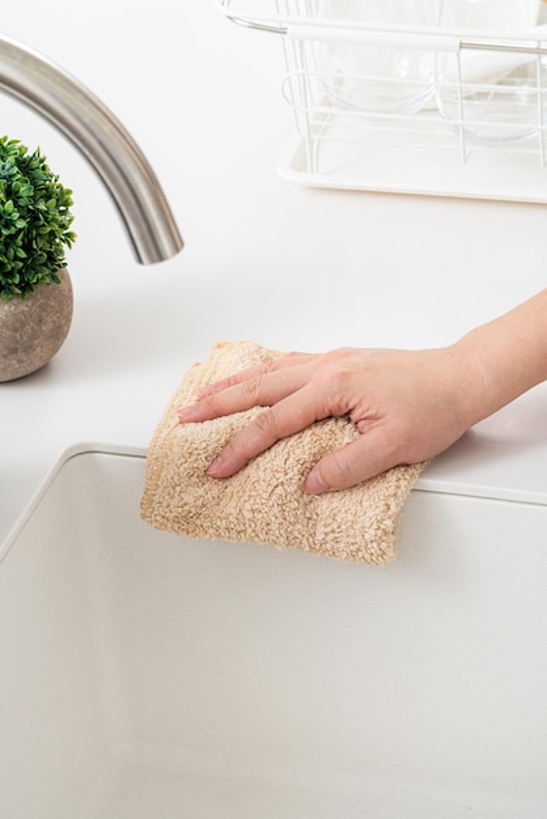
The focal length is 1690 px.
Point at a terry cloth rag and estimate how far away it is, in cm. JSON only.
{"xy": [264, 480], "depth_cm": 93.1}
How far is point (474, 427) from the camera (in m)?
0.983
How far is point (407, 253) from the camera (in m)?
1.137
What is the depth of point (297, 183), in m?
1.213
